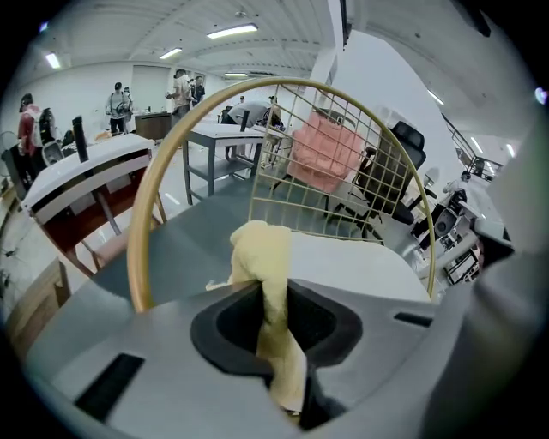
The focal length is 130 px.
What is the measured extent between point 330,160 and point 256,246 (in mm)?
1479

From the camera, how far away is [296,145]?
102.7cm

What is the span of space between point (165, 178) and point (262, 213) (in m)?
1.57

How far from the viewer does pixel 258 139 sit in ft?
3.79

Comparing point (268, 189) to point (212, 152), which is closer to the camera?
point (212, 152)

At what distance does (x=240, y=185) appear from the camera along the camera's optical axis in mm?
1209

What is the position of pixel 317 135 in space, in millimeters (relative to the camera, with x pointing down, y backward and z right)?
(-902, -1283, 511)

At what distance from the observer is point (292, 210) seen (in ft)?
3.81

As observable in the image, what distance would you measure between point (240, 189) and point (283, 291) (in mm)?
1160

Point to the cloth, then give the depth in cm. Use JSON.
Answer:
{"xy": [268, 275], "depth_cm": 9.0}

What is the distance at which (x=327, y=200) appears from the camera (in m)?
1.16

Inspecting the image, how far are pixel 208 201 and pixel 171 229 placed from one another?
340 mm

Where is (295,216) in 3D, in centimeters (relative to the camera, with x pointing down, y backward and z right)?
(1.2, -110.2, 19.7)

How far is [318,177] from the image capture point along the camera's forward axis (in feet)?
3.53

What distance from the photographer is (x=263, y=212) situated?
1043mm

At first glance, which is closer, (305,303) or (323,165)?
(305,303)

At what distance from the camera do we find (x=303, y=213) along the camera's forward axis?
1.17 m

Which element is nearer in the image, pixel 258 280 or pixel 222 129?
pixel 258 280
